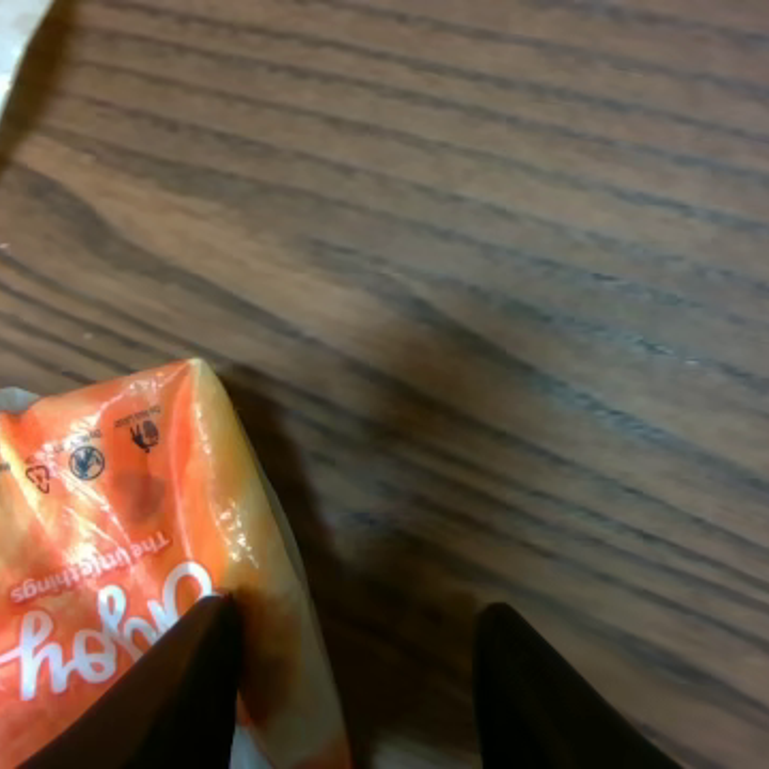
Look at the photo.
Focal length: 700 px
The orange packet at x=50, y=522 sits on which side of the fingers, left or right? left
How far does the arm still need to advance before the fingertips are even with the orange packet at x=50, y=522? ~0.8 centimeters
